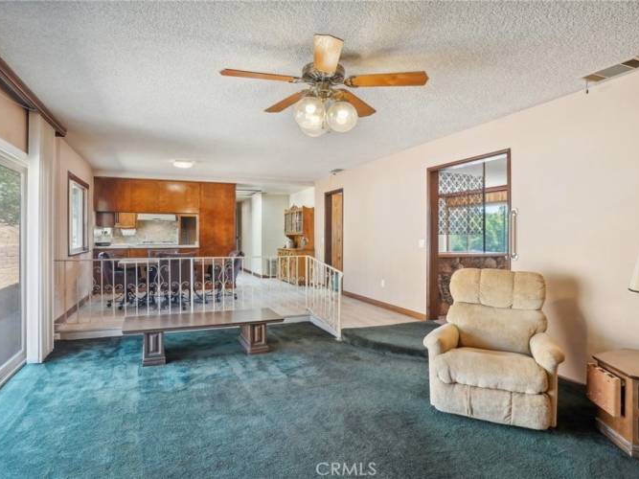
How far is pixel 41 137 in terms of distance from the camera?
3789 millimetres

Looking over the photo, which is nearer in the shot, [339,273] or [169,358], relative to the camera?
[169,358]

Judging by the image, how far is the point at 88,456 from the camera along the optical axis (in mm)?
2209

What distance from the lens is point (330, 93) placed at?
2.67m

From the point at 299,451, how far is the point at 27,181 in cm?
372

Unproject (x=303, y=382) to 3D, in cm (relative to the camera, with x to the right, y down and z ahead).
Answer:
(-15, 130, 339)

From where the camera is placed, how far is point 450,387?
2783mm

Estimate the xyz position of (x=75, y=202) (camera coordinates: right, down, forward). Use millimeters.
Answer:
(-4181, -630, 6296)

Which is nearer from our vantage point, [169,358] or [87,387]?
[87,387]

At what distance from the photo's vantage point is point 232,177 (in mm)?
8187

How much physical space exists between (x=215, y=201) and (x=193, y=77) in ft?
18.3

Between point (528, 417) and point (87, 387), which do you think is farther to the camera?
point (87, 387)

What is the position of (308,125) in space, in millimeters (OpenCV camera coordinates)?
(-73, -785, 2552)

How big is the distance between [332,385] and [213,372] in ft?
3.94

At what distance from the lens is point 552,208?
3607mm

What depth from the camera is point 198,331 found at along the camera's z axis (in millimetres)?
5136

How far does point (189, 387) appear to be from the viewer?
3256 millimetres

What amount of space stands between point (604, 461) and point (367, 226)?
4.71 m

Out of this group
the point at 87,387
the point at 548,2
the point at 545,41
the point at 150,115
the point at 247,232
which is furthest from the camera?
the point at 247,232

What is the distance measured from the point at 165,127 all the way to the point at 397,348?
146 inches

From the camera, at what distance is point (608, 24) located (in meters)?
2.30

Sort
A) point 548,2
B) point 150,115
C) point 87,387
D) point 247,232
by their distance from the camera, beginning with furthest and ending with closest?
point 247,232
point 150,115
point 87,387
point 548,2

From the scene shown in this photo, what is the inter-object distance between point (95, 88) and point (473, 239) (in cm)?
711
